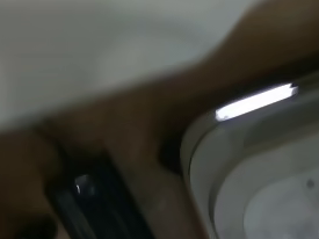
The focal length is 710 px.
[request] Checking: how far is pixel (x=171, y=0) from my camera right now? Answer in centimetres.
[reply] Its depth is about 42.9 cm.
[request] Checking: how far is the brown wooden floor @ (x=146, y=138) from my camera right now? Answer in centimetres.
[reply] Its depth is about 108.9 cm.
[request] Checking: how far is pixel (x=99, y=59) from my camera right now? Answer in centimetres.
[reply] Its depth is about 43.1 cm.
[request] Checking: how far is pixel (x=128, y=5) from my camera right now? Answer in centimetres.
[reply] Its depth is about 42.7 cm.
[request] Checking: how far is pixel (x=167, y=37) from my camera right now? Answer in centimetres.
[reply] Its depth is about 43.3 cm.
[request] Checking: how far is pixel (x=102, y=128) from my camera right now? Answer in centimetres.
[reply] Its depth is about 107.9 cm.
